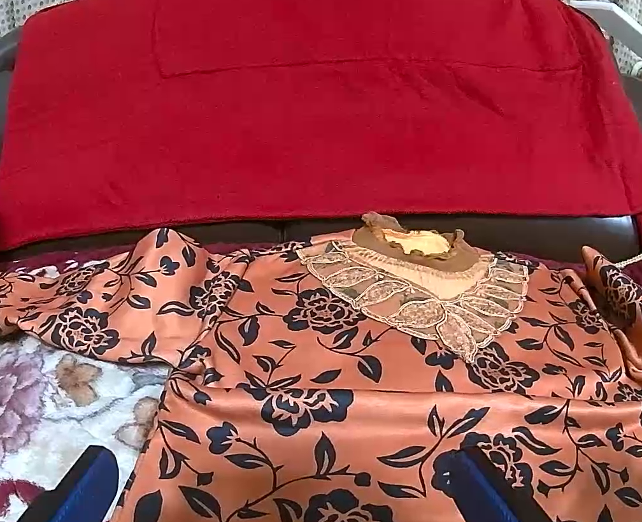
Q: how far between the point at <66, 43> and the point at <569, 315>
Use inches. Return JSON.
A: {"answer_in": 37.2}
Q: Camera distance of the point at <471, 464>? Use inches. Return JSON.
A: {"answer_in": 3.6}
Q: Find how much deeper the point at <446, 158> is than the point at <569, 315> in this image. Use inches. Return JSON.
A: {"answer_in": 6.9}
